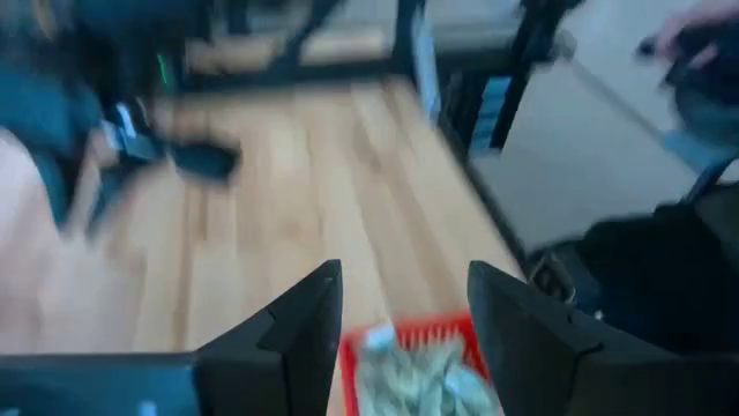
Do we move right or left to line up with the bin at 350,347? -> Hmm, left.
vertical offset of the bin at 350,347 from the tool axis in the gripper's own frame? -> Offset is 13.7 cm down.
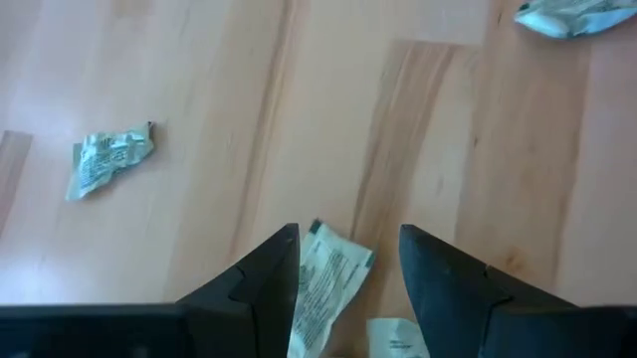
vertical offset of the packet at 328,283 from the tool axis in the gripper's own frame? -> Offset is 3.5 cm down.
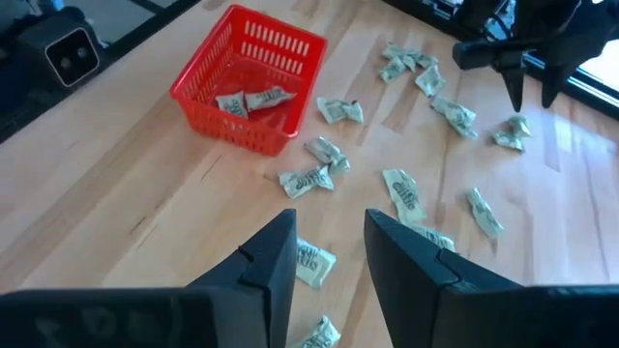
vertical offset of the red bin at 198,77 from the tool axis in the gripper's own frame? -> Offset is 3.5 cm up.
